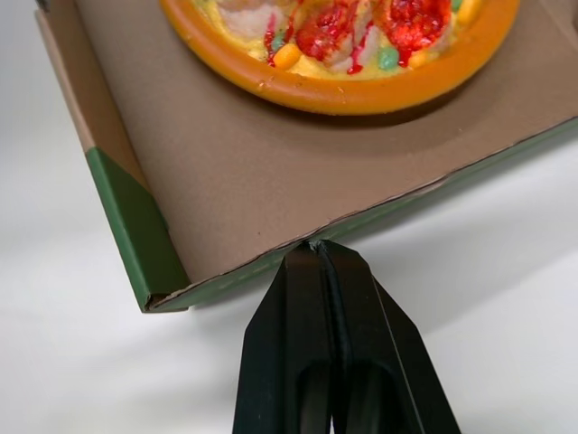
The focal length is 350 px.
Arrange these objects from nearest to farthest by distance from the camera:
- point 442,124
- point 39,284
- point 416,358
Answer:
point 416,358 → point 39,284 → point 442,124

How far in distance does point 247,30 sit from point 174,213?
82 millimetres

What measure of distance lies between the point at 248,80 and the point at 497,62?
11.9 centimetres

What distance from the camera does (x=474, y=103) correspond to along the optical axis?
159 millimetres

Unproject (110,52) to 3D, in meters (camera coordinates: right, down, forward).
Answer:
(-0.082, -0.076, 0.161)

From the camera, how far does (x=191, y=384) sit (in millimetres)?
124

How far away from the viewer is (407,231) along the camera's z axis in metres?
0.146

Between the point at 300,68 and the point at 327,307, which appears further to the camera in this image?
the point at 300,68

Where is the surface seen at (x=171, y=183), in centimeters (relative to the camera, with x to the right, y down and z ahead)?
(-4.9, -1.5, 14.7)

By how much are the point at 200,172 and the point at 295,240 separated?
0.072 m

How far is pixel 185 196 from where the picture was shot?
0.145 meters

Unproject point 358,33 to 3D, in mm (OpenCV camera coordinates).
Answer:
(28, -77, 147)

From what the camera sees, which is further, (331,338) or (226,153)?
(226,153)

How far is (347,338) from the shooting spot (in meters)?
0.061

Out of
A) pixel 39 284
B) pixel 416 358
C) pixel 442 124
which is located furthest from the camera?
pixel 442 124

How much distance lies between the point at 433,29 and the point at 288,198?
9.4 centimetres

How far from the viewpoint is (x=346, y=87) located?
13.7cm

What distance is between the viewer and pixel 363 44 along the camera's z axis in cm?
14.7

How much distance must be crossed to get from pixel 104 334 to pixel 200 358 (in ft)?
0.118

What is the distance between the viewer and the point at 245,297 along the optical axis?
0.443ft

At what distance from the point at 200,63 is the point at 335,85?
0.067 meters

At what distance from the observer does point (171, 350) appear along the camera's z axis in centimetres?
12.7

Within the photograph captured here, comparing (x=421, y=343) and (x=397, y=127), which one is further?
(x=397, y=127)
